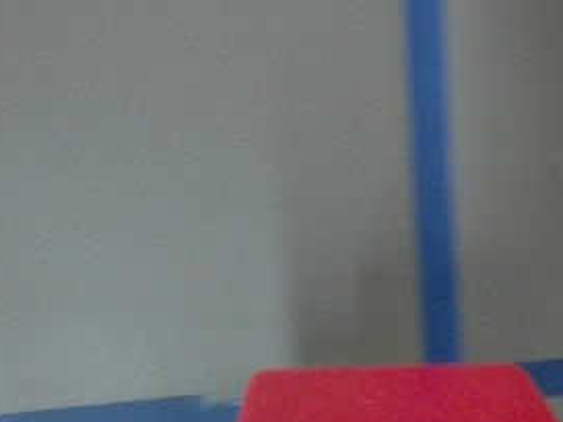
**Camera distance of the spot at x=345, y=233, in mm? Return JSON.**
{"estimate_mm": 261}

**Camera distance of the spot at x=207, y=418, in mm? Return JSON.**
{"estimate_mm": 263}

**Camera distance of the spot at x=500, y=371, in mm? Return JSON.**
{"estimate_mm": 163}

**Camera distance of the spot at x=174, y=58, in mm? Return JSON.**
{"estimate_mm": 262}

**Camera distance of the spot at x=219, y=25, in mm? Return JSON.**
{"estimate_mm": 261}

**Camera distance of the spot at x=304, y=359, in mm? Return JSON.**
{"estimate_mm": 261}

